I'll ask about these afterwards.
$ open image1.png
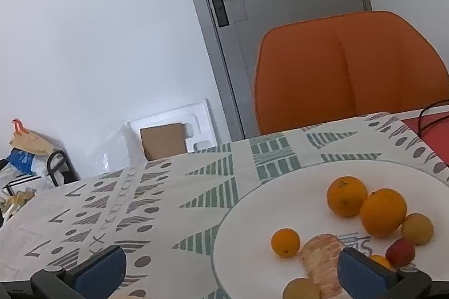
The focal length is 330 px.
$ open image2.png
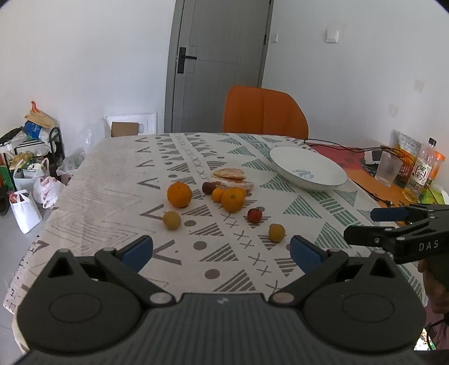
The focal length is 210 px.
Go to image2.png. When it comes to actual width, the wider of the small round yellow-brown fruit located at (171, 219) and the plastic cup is the plastic cup.
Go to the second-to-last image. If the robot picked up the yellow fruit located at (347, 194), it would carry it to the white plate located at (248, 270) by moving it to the left in the frame.
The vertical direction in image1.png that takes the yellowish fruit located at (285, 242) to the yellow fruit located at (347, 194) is up.
